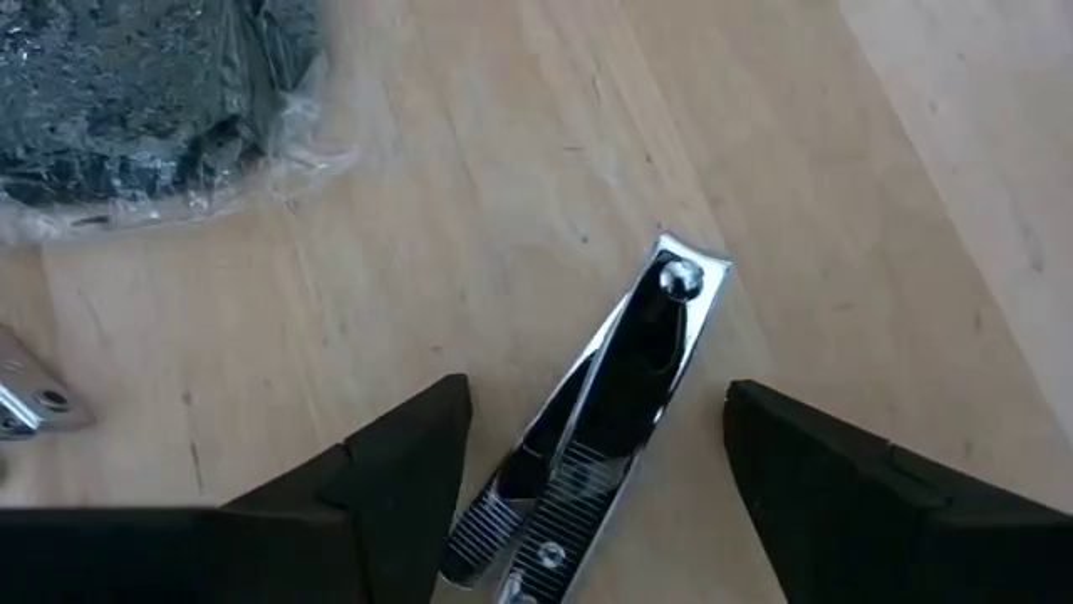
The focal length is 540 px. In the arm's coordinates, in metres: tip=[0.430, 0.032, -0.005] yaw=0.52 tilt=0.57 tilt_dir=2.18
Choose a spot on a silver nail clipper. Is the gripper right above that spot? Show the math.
Silver nail clipper: at (612, 395)
Spot straight below the gripper: (590, 396)
Error right in the picture ≈ 0.004 m
Error up in the picture ≈ 0.000 m
Picture right, in the arm's axes = (cos(yaw), sin(yaw)) = (cos(0.52), sin(0.52)) = (0.868, 0.497)
Picture up, in the arm's axes = (-sin(yaw), cos(yaw)) = (-0.497, 0.868)
Move = error right · picture right + error up · picture up = 0.004 · (0.868, 0.497) + 0.000 · (-0.497, 0.868) = (0.003, 0.002) m
Goal = tip + move = (0.430, 0.032) + (0.003, 0.002) = (0.433, 0.034) m
Length of the move = √(0.003² + 0.002²) = 0.004 m
Lined up (within 0.02 m)? 0.004 < 0.02, so yes
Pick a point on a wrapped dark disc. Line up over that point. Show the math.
Wrapped dark disc: at (136, 84)
Spot straight below the gripper: (590, 396)
Error right in the picture ≈ -0.086 m
Error up in the picture ≈ 0.059 m
Picture right, in the arm's axes = (cos(yaw), sin(yaw)) = (cos(0.52), sin(0.52)) = (0.868, 0.497)
Picture up, in the arm's axes = (-sin(yaw), cos(yaw)) = (-0.497, 0.868)
Move = error right · picture right + error up · picture up = -0.086 · (0.868, 0.497) + 0.059 · (-0.497, 0.868) = (-0.104, 0.008) m
Goal = tip + move = (0.430, 0.032) + (-0.104, 0.008) = (0.326, 0.040) m
Length of the move = √((-0.104)² + 0.008²) = 0.104 m
Lined up before the move (within 0.02 m)? 0.104 ≥ 0.02, so no
